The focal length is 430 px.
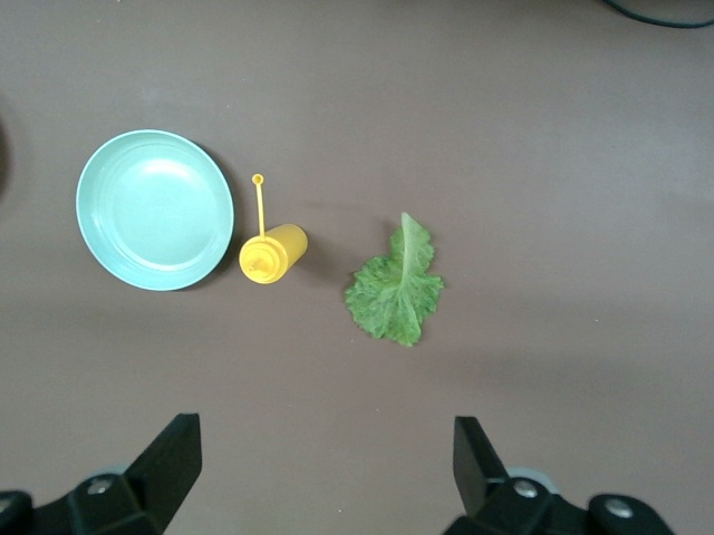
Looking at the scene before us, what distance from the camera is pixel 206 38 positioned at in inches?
20.34

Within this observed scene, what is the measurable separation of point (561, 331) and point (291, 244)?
0.37m

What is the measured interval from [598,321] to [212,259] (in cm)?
50.6

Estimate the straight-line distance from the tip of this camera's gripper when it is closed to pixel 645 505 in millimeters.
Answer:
101

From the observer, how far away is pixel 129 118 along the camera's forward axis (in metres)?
0.54

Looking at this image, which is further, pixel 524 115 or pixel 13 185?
pixel 13 185

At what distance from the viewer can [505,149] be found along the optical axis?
0.53 metres

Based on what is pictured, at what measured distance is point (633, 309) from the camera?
0.56 meters

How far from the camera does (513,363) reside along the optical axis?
0.58m

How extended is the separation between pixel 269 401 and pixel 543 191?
1.507 feet

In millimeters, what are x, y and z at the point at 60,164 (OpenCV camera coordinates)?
(-386, -136, 552)

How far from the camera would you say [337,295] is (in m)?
0.57

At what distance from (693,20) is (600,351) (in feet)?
1.34

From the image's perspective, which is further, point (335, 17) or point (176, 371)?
point (176, 371)

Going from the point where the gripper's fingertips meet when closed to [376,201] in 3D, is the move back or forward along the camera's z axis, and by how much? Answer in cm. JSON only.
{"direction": "forward", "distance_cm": 38.2}

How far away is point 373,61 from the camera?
1.687 feet

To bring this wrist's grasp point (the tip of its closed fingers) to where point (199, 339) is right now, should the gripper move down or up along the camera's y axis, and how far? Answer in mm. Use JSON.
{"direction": "down", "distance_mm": 36}

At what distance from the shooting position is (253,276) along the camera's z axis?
41.4 cm

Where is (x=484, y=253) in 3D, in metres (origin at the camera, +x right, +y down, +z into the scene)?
(0.160, -0.020, 0.553)

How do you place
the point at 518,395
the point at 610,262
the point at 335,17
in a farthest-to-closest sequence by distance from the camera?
1. the point at 518,395
2. the point at 610,262
3. the point at 335,17

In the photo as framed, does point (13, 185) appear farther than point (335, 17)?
Yes

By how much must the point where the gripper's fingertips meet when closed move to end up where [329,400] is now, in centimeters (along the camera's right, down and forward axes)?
(-3.1, 12.3, 43.6)

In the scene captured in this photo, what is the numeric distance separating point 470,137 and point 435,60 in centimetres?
9.9

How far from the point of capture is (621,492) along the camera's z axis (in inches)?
23.92

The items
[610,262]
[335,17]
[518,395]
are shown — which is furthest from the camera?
[518,395]

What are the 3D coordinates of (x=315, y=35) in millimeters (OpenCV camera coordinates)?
(-53, -279, 511)

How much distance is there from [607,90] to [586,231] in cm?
16.8
